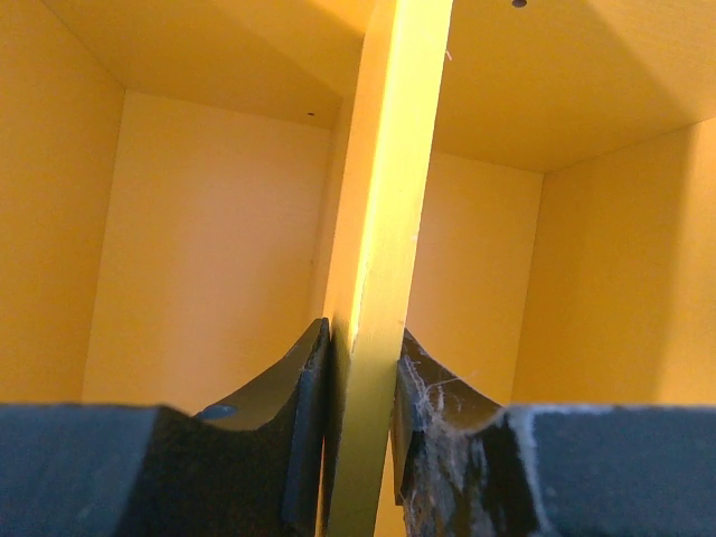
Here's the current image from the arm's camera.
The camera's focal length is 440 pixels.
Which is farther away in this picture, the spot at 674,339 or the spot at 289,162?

That's the spot at 289,162.

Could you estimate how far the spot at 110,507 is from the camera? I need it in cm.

Roughly 3.1 cm.

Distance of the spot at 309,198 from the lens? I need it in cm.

The camera is 28.6 cm from the spot at 309,198.

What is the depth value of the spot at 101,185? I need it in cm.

About 25.2 cm.

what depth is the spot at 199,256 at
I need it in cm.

It's about 27.5 cm away.

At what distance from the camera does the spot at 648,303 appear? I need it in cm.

Around 22.6 cm.

